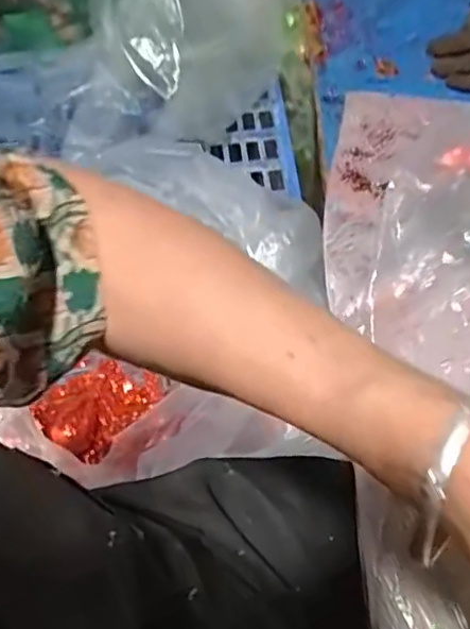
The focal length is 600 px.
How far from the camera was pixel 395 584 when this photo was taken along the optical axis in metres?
0.370

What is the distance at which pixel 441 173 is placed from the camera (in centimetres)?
45.0

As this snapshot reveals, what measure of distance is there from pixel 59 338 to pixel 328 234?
0.350 metres

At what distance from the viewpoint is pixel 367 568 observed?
37.4 centimetres

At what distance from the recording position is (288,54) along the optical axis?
104.0 cm

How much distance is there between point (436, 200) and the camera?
0.458 metres

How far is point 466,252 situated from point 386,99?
225 millimetres

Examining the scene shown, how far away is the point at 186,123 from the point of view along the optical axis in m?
1.062

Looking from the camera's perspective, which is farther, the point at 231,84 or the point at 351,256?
the point at 231,84

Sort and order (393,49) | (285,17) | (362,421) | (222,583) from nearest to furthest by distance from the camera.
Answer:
(362,421), (222,583), (393,49), (285,17)

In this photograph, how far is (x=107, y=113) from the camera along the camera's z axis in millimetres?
978

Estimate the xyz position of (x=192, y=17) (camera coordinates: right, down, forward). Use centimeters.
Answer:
(-5.6, -43.1, 98.6)

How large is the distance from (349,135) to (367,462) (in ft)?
1.553

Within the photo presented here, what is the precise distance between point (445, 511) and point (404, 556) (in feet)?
0.815

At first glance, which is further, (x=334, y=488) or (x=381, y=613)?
(x=334, y=488)

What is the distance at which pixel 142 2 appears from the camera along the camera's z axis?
0.918 meters

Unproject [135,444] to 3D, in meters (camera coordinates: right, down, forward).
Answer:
(-0.106, 0.141, 0.646)

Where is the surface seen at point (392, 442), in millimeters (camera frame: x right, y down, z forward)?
(49, 40, 179)

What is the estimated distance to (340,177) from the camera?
0.576 meters

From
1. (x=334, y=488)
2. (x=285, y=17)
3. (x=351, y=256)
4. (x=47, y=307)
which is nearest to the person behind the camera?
(x=47, y=307)

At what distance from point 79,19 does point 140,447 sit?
29.55 inches

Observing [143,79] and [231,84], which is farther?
[231,84]

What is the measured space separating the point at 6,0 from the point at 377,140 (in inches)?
27.05
